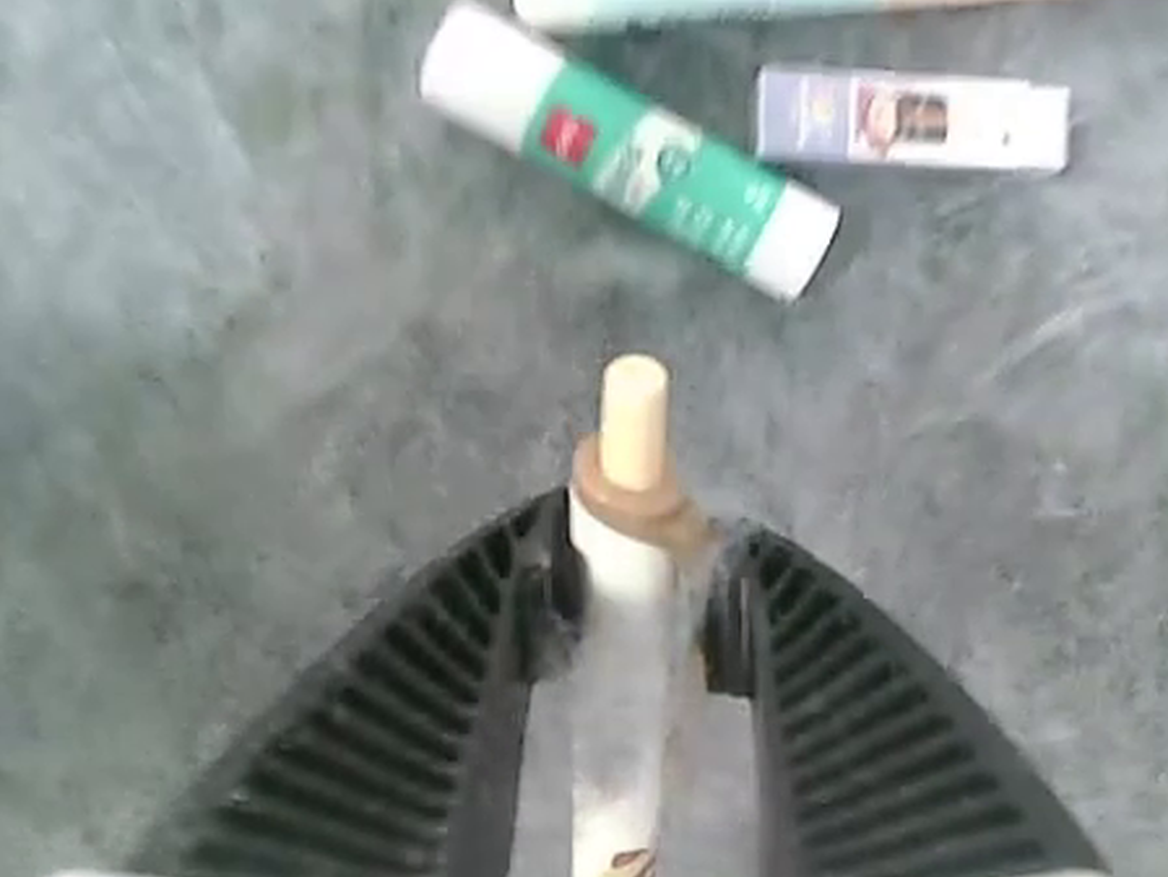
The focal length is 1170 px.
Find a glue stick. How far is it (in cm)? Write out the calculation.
Pixel: (492, 76)
Endpoints: (429, 42), (821, 260)
Size in pixels = √((821 − 429)² + (260 − 42)²) = 449 px
Real size ≈ 8.3 cm
Distance from the camera = focal length × real size / size in pixels = 1170 × 8.3 / 449 = 21.6 cm
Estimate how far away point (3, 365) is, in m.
0.23
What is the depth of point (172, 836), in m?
0.08
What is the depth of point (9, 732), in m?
0.23
